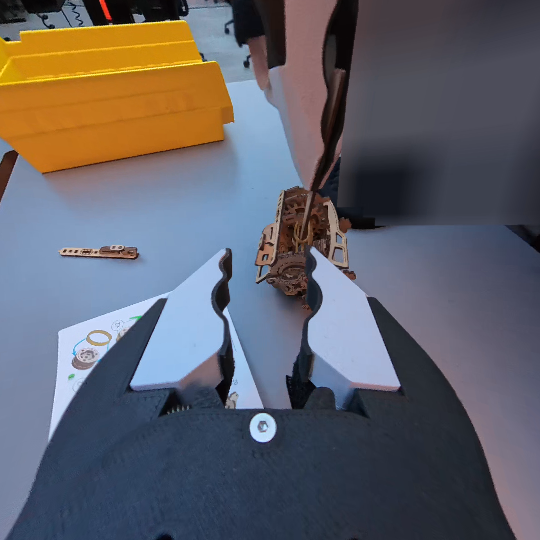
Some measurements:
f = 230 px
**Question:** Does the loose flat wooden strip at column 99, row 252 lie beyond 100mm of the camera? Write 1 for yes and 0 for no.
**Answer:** 1

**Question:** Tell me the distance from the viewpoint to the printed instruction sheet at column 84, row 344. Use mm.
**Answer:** I'd estimate 193mm.

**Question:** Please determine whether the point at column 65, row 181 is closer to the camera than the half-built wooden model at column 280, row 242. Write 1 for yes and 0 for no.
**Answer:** 0

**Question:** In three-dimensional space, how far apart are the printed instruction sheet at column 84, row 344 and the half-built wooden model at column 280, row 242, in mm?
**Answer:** roughly 187mm

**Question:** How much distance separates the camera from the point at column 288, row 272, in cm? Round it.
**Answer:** 17cm from the camera.

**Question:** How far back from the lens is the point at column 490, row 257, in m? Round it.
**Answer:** Estimated at 0.25m.

